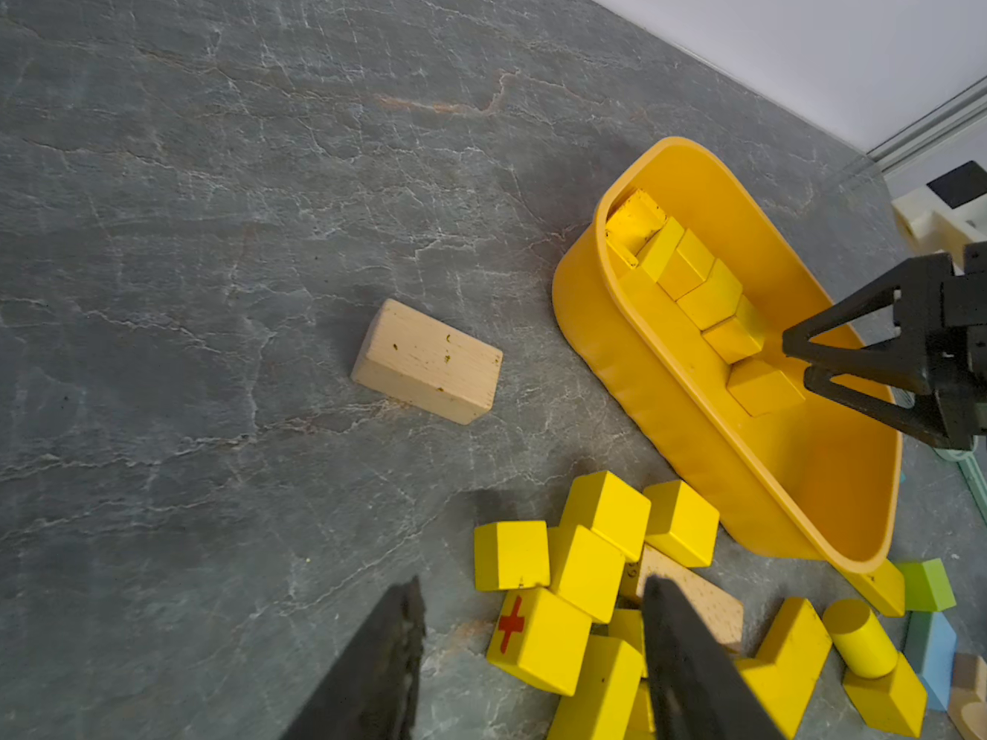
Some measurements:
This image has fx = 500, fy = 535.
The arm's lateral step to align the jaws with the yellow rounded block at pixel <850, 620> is 20.4 cm right.
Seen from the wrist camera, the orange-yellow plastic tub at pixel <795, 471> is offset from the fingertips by 19.6 cm right.
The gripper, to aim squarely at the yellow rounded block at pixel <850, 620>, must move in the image down.
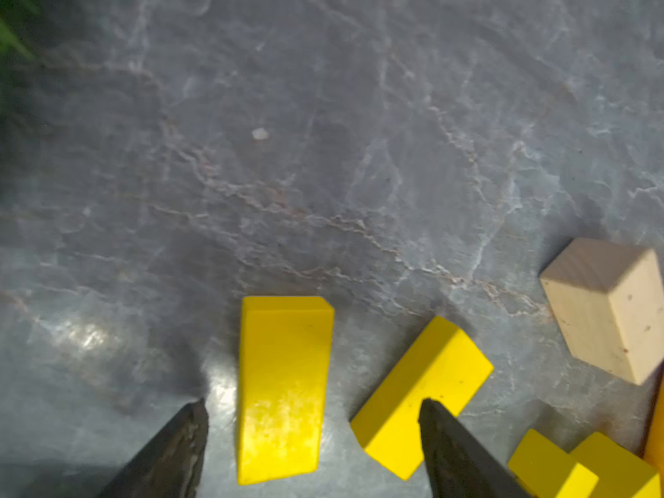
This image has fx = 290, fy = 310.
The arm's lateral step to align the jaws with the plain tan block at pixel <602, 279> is 12.8 cm right.
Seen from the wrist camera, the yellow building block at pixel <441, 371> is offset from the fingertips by 5.6 cm right.
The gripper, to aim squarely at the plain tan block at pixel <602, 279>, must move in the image up.
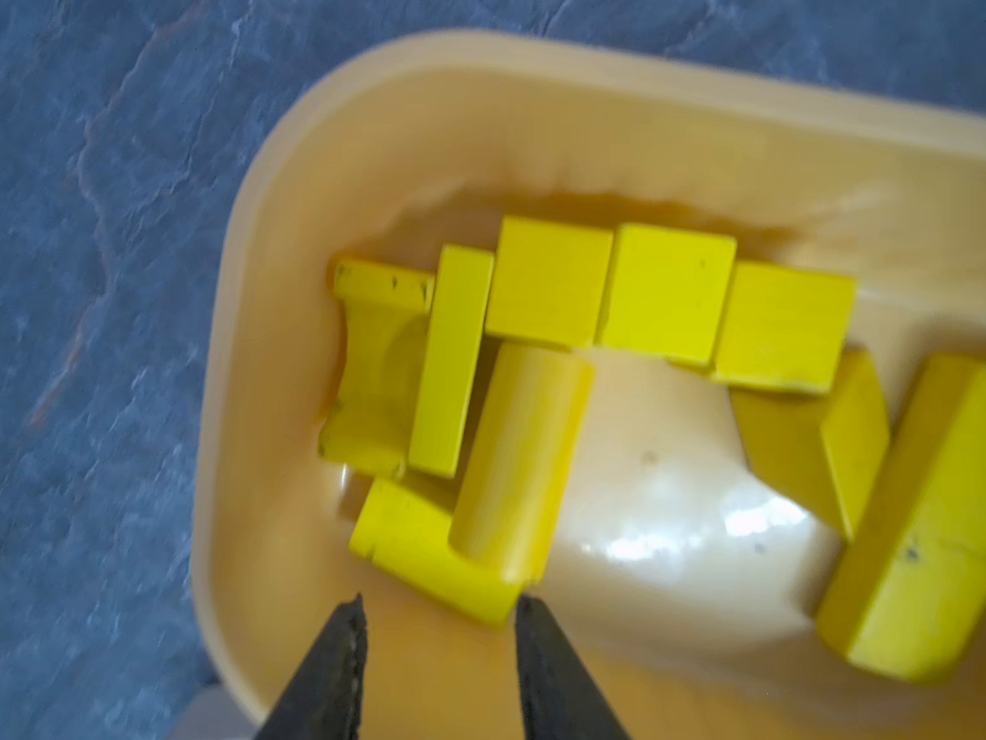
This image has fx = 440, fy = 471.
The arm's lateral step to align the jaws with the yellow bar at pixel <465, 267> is 1.0 cm right.
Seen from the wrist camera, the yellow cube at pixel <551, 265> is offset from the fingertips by 3.2 cm right.
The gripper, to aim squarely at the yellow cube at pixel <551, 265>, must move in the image up.
